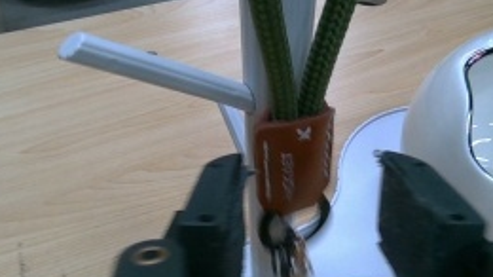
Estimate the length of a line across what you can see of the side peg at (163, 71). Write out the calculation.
Physical size: about 4.2 cm
Edge pixels: (62, 43), (250, 95)
Size in pixels = sqrt((250 - 62)^2 + (95 - 43)^2) = 195 px
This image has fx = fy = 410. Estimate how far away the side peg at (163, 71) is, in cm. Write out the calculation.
Depth = focal length * physical size / size in pixels = 410 * 4.2 / 195 = 8.8 cm
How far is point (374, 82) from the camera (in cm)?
36.9
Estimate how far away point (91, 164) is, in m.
0.285
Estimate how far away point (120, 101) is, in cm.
33.4
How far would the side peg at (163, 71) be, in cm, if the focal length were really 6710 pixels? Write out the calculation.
Depth = focal length * physical size / size in pixels = 6710 * 4.2 / 195 = 144.5 cm
